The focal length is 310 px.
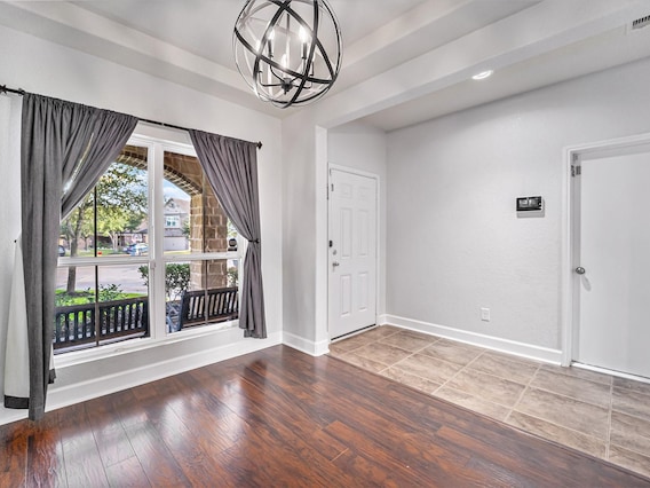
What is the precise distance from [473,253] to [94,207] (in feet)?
12.8

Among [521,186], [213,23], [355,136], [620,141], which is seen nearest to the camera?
[213,23]

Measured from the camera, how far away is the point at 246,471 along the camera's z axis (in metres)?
1.71

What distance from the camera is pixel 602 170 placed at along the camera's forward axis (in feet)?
9.99

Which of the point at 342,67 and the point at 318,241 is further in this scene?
the point at 318,241

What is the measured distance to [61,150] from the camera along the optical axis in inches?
84.3

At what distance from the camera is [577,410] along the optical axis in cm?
240

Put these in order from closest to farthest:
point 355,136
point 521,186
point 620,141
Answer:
point 620,141 < point 521,186 < point 355,136

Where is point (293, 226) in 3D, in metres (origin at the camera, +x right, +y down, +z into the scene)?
(-0.38, -0.21, 3.61)

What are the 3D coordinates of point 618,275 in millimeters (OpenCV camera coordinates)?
(2666, 285, 2987)

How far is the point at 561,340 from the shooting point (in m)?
3.19

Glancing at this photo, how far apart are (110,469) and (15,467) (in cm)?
54

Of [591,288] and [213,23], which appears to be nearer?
[213,23]

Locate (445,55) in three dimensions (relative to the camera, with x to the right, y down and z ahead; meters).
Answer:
(0.88, -1.39, 2.35)

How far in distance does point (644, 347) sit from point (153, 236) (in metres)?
4.47

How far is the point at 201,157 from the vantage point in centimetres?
290

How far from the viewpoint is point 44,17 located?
1956 mm

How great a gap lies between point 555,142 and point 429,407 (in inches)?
111

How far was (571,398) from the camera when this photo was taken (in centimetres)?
258

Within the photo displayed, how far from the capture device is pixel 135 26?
7.46 feet

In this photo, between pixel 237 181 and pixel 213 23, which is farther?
pixel 237 181

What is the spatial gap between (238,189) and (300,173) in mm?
742

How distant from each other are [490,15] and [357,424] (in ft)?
9.31
